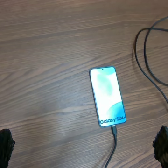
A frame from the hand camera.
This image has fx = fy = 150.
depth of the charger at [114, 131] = 39 cm
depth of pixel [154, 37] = 49 cm
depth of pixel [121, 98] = 41 cm
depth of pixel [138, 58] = 46 cm
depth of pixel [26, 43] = 41 cm
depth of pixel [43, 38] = 42 cm
